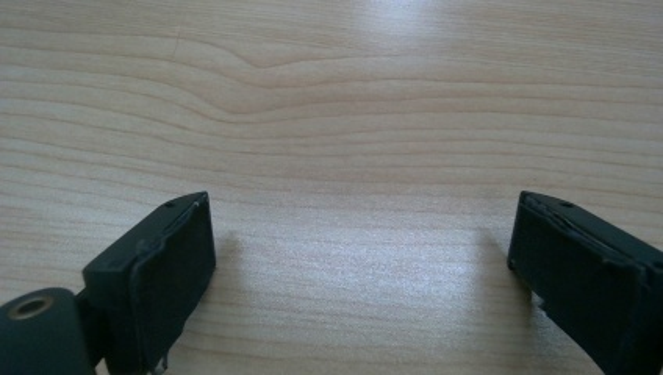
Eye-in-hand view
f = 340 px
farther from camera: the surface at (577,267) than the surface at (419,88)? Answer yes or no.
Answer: No.
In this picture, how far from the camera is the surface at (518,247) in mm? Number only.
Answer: 83
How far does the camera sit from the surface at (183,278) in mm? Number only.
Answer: 74
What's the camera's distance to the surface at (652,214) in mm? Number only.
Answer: 110
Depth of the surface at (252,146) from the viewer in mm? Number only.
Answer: 121
